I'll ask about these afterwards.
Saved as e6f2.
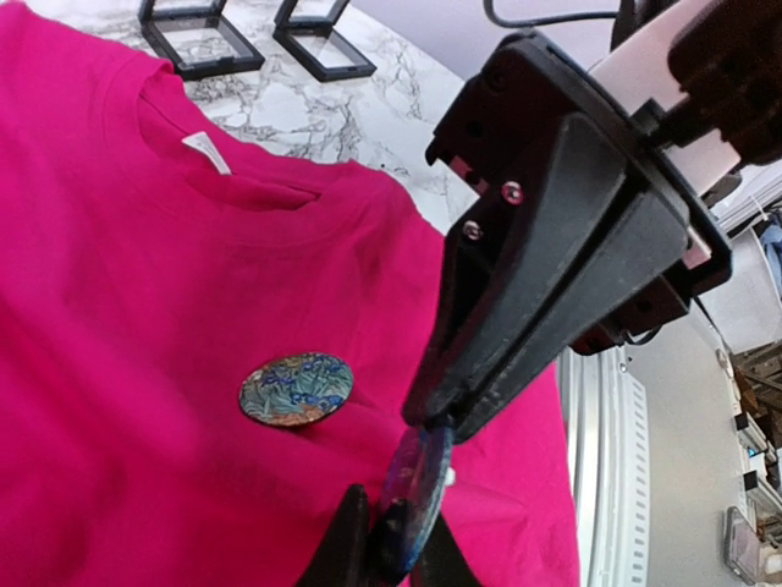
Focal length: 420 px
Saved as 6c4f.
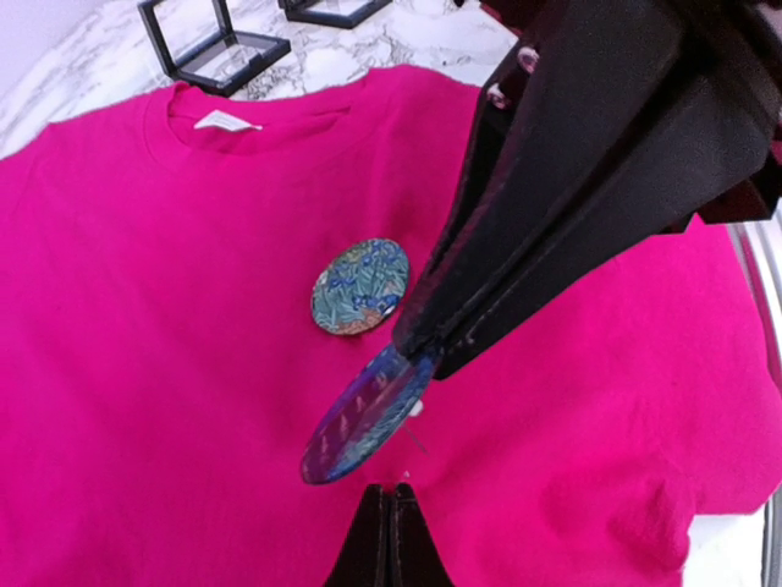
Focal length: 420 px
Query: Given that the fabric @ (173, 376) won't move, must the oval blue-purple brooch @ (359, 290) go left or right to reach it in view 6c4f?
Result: left
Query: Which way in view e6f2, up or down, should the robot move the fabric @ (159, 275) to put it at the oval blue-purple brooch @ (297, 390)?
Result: down
